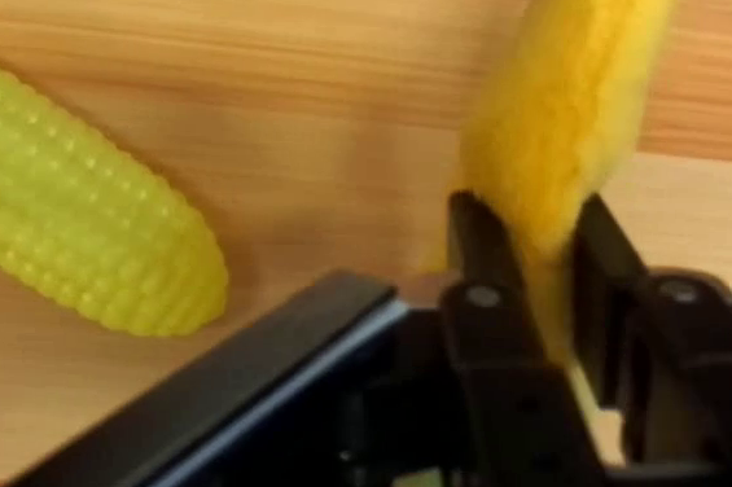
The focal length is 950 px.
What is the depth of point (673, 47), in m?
0.203
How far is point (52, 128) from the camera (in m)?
0.177
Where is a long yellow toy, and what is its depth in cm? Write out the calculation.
Pixel: (586, 62)
Opposite edges: (487, 78), (641, 124)
Span in pixels = √((641 - 487)² + (124 - 78)²) = 161 px
Actual span ≈ 2.9 cm
Depth = focal length · actual span / span in pixels = 950 · 2.9 / 161 = 17.1 cm
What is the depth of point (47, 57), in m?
0.197
